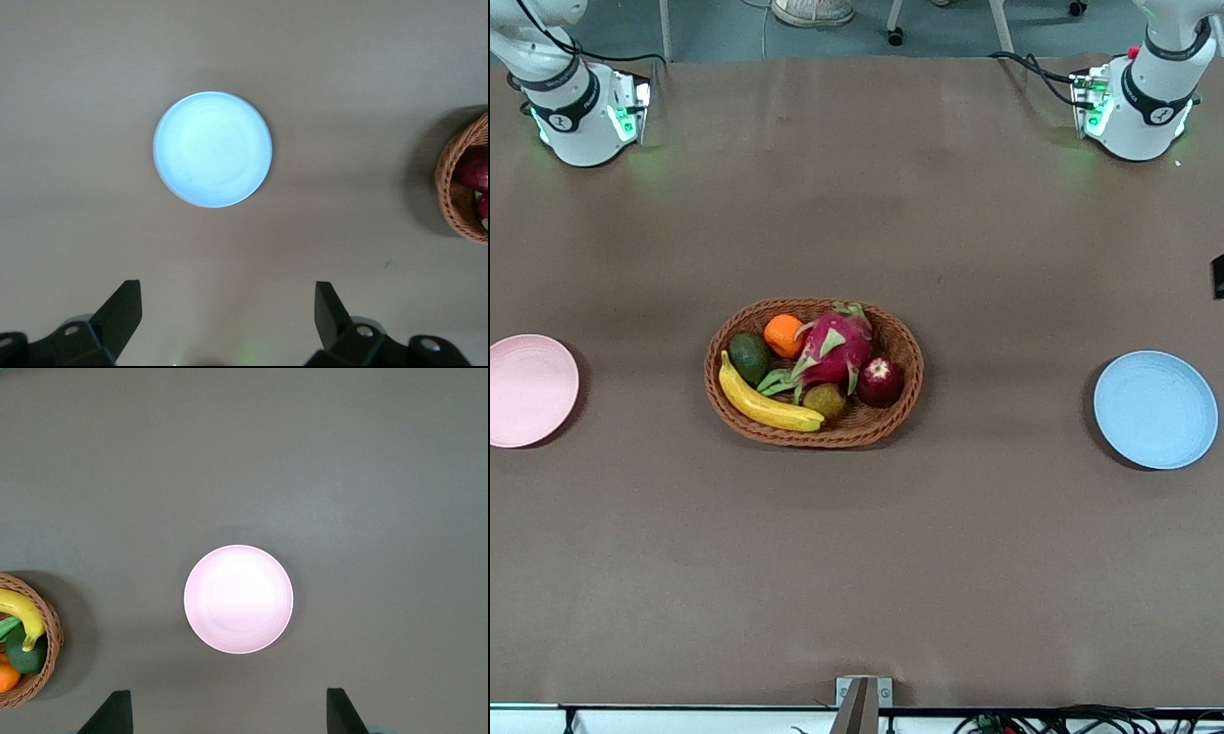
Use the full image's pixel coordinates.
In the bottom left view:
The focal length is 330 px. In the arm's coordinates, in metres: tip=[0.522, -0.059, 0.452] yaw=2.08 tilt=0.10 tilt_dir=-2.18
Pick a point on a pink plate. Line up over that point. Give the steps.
Pink plate: pixel (238, 600)
Where the gripper would land: (254, 600)
Error right in the image ~ -0.028 m
Error up in the image ~ -0.001 m
Image right, in the arm's axes = (cos(yaw), sin(yaw)) = (cos(2.08), sin(2.08)) = (-0.487, 0.873)
Image up, in the arm's axes = (-sin(yaw), cos(yaw)) = (-0.873, -0.487)
Move = error right * image right + error up * image up = -0.028 * (-0.487, 0.873) + (-0.001) * (-0.873, -0.487) = (0.015, -0.024) m
Goal = tip + move = (0.522, -0.059) + (0.015, -0.024) = (0.537, -0.083) m
Length of the move = sqrt(0.015**2 + (-0.024)**2) = 0.028 m
Already lined up (within 0.02 m)? 0.028 >= 0.02, so no
